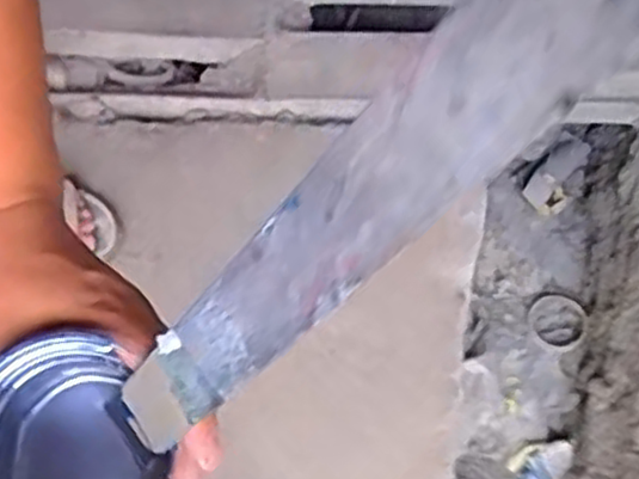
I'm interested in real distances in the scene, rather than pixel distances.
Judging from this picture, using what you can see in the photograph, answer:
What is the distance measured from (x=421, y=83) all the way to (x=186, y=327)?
0.134 m

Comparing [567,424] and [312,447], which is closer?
[312,447]

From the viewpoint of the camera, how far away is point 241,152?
1.124m

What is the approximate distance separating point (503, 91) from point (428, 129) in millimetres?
22

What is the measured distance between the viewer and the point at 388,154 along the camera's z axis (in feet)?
0.656

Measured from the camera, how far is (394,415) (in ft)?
3.252

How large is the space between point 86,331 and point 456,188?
18.5 centimetres

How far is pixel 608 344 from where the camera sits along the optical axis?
46.38 inches

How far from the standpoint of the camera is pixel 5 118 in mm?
355

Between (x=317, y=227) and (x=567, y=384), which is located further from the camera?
(x=567, y=384)

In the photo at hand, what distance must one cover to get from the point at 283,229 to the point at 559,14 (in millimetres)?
101

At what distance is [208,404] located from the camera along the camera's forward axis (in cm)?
28.9

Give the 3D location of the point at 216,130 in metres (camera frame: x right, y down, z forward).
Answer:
(-0.135, -0.140, 1.127)

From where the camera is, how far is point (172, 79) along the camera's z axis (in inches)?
47.99

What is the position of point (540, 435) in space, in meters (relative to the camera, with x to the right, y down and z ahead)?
(0.312, 0.277, 1.192)

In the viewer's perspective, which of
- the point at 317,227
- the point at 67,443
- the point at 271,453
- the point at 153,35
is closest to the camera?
the point at 317,227

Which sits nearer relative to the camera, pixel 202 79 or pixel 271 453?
pixel 271 453

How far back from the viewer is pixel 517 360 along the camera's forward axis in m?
1.224

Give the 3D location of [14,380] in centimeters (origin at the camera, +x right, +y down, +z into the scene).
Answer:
(-11.7, 5.4, 32.3)

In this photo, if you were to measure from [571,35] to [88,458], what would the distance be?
274 mm

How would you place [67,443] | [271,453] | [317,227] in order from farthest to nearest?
[271,453], [67,443], [317,227]

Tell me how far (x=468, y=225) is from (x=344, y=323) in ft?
0.700

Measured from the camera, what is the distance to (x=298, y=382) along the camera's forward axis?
3.268 feet
